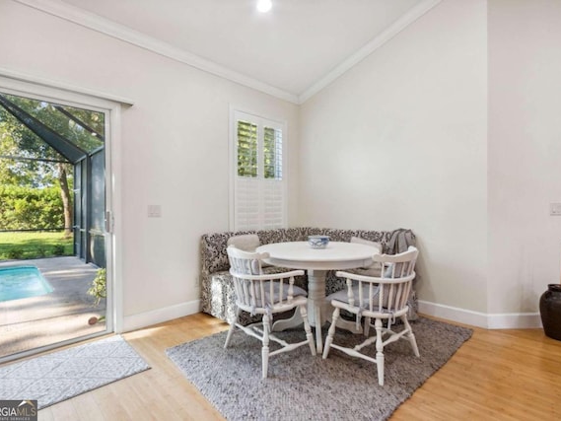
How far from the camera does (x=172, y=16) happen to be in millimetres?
2687

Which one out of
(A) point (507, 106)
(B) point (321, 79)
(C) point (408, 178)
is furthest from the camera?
(B) point (321, 79)

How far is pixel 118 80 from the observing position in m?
2.72

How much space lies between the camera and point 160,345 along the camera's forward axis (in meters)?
2.48

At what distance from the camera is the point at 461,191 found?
285cm

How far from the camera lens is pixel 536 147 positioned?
2684mm

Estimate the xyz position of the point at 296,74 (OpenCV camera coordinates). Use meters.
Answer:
(0.21, -1.80, 3.91)

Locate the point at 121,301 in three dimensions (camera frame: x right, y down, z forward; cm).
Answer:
(-144, 82, 273)

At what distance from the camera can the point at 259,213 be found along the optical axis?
3.90m

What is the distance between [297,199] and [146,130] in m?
2.31

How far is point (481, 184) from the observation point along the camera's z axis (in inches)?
107

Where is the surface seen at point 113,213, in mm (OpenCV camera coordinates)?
(-1487, 26, 2693)

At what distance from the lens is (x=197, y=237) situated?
10.7 feet

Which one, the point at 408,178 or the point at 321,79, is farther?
the point at 321,79

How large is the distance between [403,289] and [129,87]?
2903 mm

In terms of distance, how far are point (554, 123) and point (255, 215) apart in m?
3.23

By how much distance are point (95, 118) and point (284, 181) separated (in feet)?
7.73

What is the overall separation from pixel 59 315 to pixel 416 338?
3.12m

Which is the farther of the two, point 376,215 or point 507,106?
point 376,215

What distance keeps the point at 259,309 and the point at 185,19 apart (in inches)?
104

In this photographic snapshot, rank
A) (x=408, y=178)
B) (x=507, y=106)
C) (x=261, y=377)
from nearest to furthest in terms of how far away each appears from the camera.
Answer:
1. (x=261, y=377)
2. (x=507, y=106)
3. (x=408, y=178)

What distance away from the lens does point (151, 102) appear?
293 cm

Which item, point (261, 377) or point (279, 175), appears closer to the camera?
point (261, 377)
